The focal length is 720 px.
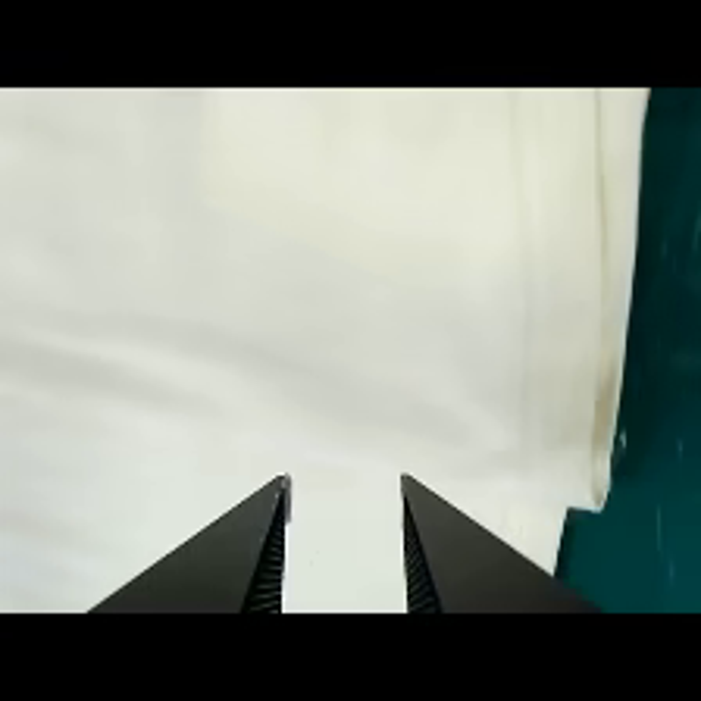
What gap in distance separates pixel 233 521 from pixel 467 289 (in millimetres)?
117

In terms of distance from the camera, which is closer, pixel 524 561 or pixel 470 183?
pixel 524 561

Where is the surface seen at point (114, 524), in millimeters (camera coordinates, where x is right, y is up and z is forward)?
(-86, -61, 326)

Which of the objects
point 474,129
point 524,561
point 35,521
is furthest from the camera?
point 35,521

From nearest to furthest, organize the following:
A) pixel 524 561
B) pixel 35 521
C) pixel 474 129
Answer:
pixel 524 561 < pixel 474 129 < pixel 35 521

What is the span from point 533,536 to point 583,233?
10.4 cm

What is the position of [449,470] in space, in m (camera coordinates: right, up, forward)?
(0.050, -0.028, 0.249)

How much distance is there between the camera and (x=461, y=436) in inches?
9.53

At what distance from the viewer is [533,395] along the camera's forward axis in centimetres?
22.6

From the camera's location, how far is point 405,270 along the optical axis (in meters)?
0.226

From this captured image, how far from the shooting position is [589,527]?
0.237 m

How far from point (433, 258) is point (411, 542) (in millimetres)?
106

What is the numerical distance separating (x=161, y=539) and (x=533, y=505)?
16.3cm

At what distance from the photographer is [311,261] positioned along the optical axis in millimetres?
237

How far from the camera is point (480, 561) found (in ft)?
0.387

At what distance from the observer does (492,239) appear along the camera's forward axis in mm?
212

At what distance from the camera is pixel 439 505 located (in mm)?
145

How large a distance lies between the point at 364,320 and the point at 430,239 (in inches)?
1.39

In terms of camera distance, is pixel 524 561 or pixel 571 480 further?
pixel 571 480

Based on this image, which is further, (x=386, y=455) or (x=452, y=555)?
(x=386, y=455)

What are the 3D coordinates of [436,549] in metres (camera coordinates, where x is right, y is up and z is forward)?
(0.023, -0.028, 0.126)

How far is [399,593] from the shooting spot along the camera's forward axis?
280 mm
